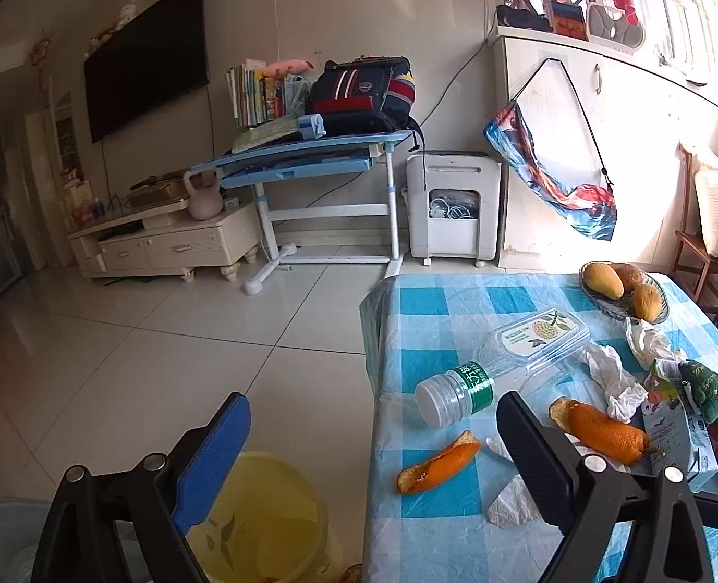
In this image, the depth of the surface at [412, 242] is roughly 50.7 inches.
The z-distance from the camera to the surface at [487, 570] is 5.0 inches.
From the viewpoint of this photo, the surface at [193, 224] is 52.2 inches away.
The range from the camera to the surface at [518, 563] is 4.9 inches.
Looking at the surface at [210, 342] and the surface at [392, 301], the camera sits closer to the surface at [392, 301].
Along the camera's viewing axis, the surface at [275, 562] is 16.7 inches out.
